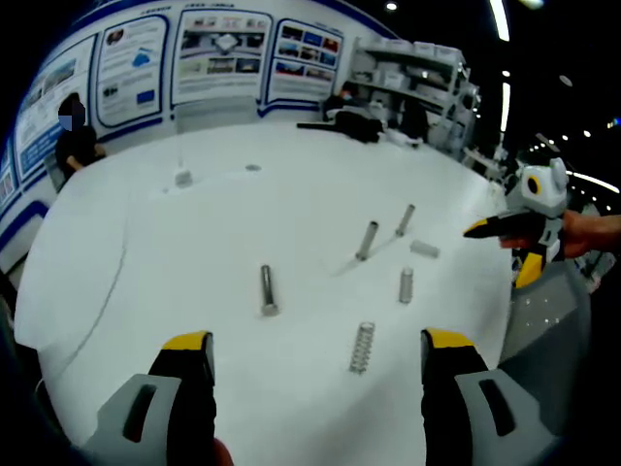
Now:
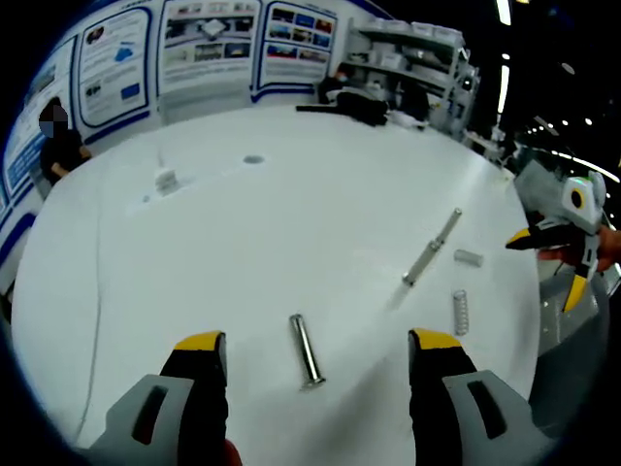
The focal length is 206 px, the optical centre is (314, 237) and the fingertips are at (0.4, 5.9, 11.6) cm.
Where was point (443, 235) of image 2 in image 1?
[402, 227]
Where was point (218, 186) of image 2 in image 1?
[224, 186]
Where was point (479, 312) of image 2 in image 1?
[433, 298]
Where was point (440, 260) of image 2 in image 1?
[395, 250]
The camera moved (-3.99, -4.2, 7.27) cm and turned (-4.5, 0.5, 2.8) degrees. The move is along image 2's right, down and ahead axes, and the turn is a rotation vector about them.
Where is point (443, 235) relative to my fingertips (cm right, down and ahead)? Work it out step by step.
Match in image 1: (402, 227)
Lens distortion: too large to triangulate
Depth ~ 25.1 cm
Right of the camera ~ 18.5 cm
Down from the camera ~ -0.3 cm
From the fingertips = (right, down, depth) - fingertips = (18.5, -0.3, 25.1) - (0.4, 5.9, 11.6) = (18.1, -6.2, 13.5) cm
Is that point where the fingertips would close? no
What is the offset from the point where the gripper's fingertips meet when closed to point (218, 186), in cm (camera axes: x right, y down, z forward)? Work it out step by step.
Match in image 1: (224, 186)
Lens distortion: too large to triangulate
Depth ~ 28.5 cm
Right of the camera ~ -14.6 cm
Down from the camera ~ -7.8 cm
From the fingertips = (right, down, depth) - fingertips = (-14.6, -7.8, 28.5) - (0.4, 5.9, 11.6) = (-15.0, -13.7, 16.9) cm
Is that point where the fingertips would close? no
